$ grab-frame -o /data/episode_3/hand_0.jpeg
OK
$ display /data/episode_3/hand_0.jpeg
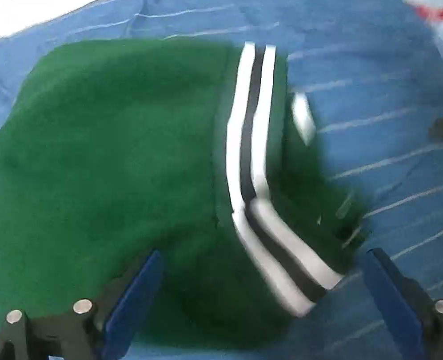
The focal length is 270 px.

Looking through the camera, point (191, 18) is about fifteen inches away.
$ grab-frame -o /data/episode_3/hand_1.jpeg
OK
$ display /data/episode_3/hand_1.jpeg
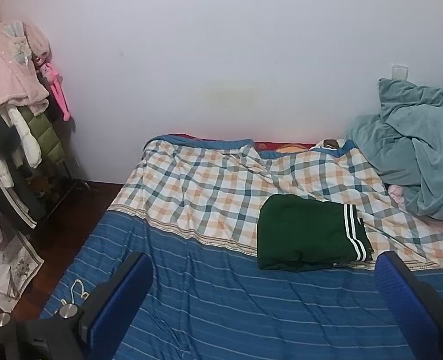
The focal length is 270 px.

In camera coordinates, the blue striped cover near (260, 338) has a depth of twenty-six inches.
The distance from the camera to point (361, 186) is thirty-eight inches.
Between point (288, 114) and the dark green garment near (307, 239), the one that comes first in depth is the dark green garment near (307, 239).
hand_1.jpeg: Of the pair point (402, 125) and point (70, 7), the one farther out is point (70, 7).
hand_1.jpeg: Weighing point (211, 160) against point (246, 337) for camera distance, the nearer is point (246, 337).
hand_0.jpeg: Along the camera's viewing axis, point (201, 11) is fifteen inches out.
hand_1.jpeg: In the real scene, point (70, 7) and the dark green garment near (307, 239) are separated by sixty-eight inches, point to point.
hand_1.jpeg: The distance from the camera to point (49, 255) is sixty-one inches.
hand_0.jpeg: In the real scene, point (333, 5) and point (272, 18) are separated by six inches, point to point.
